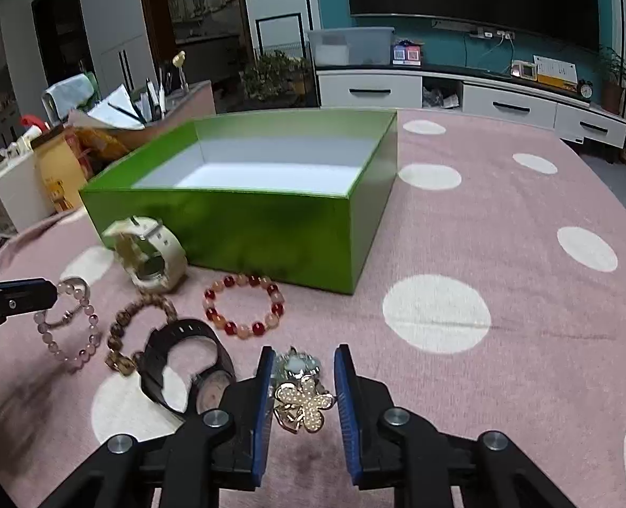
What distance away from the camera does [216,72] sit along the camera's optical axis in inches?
124.62

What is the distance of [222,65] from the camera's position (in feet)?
10.637

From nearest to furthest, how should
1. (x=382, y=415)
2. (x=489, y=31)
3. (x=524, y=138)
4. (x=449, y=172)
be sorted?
1. (x=382, y=415)
2. (x=449, y=172)
3. (x=524, y=138)
4. (x=489, y=31)

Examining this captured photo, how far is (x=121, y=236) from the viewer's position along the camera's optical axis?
219mm

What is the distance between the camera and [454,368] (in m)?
0.164

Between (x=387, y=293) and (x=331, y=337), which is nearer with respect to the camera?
(x=331, y=337)

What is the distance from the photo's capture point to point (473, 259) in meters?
0.233

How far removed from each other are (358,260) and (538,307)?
0.440 ft

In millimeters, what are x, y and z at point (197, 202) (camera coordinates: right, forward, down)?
(-78, 212, -36)

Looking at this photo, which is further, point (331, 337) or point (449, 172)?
point (449, 172)

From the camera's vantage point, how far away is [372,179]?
0.736ft

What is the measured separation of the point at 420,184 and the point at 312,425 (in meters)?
0.292

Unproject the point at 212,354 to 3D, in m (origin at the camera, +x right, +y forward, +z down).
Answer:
(-0.063, 0.190, 0.062)

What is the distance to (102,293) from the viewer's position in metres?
0.248

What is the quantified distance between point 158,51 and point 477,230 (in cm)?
286.7

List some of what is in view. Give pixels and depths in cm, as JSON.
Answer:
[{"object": "gold flower brooch", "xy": [304, 406], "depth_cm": 11.1}]

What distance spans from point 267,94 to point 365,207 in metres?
1.999

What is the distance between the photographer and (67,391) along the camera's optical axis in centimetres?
16.7
